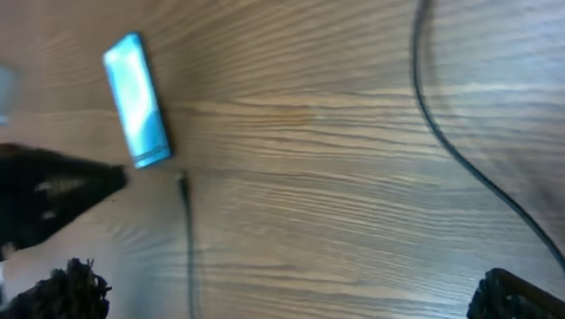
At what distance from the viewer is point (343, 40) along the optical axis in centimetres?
30.6

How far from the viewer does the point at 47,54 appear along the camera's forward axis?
2.001 ft

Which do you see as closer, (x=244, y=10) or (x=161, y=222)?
(x=244, y=10)

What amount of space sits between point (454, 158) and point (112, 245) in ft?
1.643

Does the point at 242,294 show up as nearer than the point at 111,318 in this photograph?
Yes

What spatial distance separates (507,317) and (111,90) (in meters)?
0.532

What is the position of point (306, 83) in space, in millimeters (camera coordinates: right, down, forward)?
(21, -67, 333)

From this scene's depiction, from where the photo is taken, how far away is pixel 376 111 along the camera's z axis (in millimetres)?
299

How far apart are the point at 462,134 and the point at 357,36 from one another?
110 millimetres

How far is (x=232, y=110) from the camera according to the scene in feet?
1.281

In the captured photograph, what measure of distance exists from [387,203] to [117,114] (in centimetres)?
38.2

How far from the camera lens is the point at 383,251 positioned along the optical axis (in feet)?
1.034

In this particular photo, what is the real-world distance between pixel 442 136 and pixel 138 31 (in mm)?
374

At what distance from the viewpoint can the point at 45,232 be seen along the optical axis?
27.1cm

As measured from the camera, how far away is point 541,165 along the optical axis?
23.8 cm

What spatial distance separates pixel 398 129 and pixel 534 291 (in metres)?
0.223

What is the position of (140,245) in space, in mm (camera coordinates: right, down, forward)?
(-192, 116, 532)

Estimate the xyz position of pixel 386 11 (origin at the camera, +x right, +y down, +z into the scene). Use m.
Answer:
(0.078, -0.112, 0.281)

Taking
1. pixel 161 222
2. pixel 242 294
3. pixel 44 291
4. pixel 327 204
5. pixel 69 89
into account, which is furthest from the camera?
pixel 69 89

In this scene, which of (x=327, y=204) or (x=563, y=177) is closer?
(x=563, y=177)

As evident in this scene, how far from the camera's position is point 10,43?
2.254 ft

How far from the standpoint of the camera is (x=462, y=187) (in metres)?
0.269

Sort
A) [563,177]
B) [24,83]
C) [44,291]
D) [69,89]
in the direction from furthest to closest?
[24,83] → [69,89] → [563,177] → [44,291]
